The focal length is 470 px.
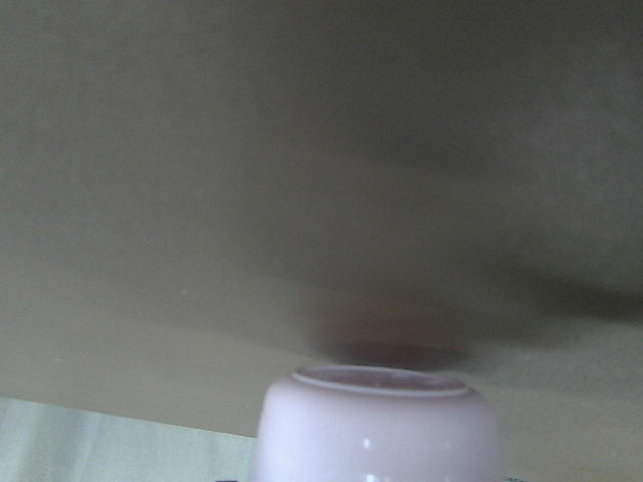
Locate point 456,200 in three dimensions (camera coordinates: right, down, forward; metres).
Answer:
(0.019, -0.006, 0.065)

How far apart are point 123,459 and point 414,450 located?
3.463ft

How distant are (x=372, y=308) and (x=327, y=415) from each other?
2.7 cm

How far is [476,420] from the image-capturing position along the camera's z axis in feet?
0.31

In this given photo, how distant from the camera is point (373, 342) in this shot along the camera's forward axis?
5.14 inches

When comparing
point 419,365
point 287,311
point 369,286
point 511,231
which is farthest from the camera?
point 419,365

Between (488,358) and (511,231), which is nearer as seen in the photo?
(511,231)

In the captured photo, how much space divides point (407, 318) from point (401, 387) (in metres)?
0.02

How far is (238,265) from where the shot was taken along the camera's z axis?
0.309ft

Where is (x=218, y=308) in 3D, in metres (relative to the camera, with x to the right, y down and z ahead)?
(-0.027, 0.017, 0.122)

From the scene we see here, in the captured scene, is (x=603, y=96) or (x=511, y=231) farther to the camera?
(x=511, y=231)

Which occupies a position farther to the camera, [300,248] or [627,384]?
[627,384]

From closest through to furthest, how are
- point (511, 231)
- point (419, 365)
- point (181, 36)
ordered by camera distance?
point (181, 36) → point (511, 231) → point (419, 365)

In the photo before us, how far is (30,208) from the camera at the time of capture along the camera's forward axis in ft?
0.28

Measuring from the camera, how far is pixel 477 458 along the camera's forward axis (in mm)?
93

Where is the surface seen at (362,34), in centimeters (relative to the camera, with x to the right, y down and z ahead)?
(0.4, -1.9, 4.3)

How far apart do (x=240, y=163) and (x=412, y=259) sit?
3.6 centimetres

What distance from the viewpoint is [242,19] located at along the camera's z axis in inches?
1.71

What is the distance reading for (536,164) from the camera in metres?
0.06

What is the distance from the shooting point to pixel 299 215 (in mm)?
73

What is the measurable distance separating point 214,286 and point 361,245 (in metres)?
0.04

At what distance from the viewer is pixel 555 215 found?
0.07 meters
